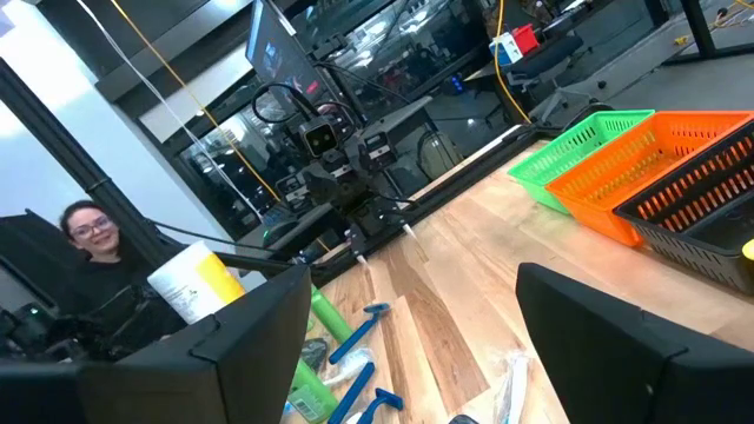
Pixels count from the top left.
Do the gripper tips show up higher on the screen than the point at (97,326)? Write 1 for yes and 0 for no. 1
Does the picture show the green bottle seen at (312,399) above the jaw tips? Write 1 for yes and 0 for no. 0
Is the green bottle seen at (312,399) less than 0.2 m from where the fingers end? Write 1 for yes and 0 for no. 0
